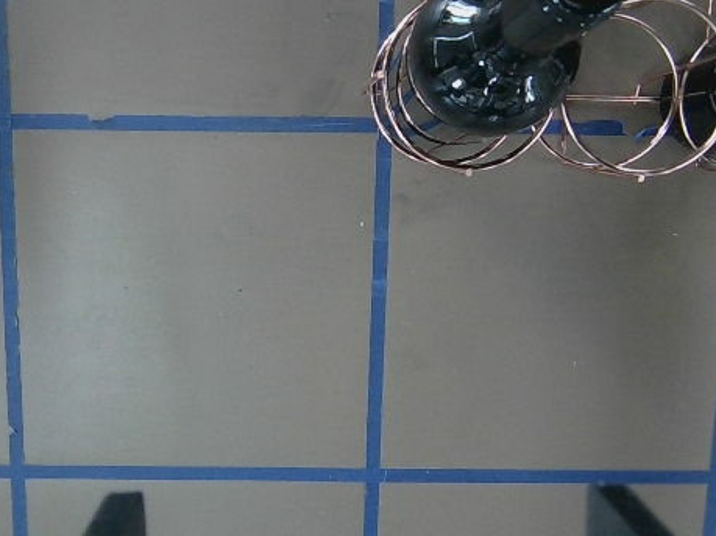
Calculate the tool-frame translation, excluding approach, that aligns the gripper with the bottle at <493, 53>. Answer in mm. right 59 mm; up 118 mm
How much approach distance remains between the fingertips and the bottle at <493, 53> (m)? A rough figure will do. 0.13 m
